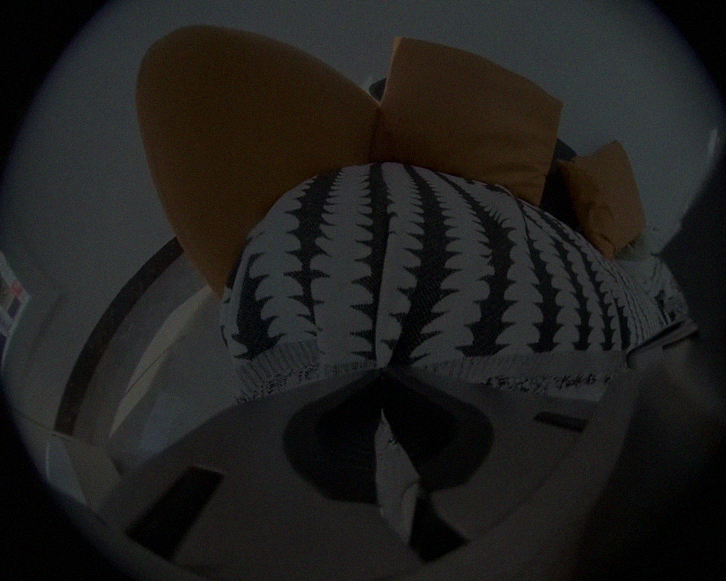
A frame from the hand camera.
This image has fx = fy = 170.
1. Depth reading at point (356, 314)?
11.4 centimeters
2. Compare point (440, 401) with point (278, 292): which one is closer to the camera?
Point (440, 401)
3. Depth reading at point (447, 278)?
12.2 centimeters
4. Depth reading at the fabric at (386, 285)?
11.6 centimeters
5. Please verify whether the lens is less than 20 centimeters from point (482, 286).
Yes
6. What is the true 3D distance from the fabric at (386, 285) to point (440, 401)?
7.6 centimeters
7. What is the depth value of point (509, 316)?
11.7 centimeters
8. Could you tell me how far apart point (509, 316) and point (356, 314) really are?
12.5 centimeters
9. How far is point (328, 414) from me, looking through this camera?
6.1 centimeters
